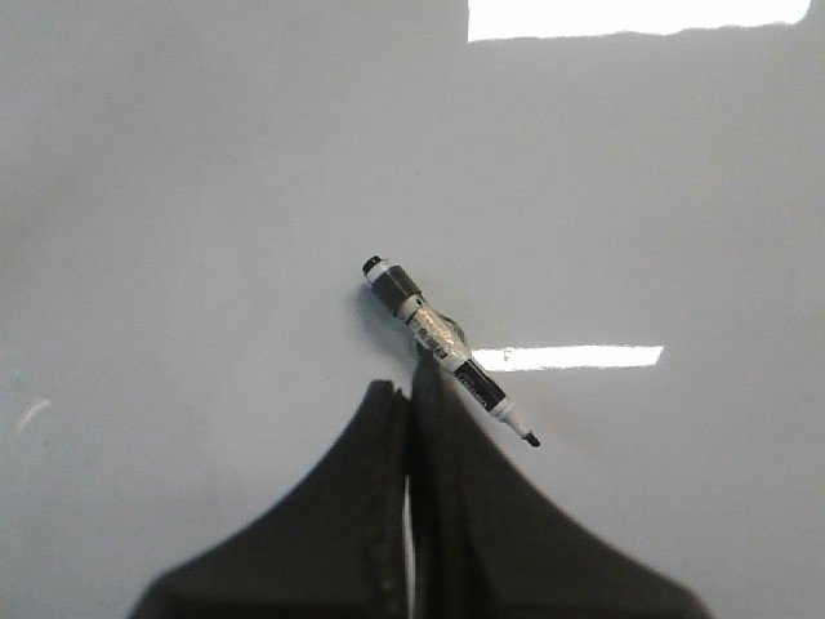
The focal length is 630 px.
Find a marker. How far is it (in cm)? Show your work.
Position in the image: (396, 290)
Edge pixels: (367, 261), (524, 422)
Span in the image = sqrt((524 - 367)**2 + (422 - 261)**2) = 225 px
Physical span ~ 12.4 cm
Depth = focal length * physical span / span in the image = 630 * 12.4 / 225 = 34.7 cm
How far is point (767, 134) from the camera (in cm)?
39.9
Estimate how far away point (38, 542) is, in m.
0.35
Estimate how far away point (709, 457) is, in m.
0.36
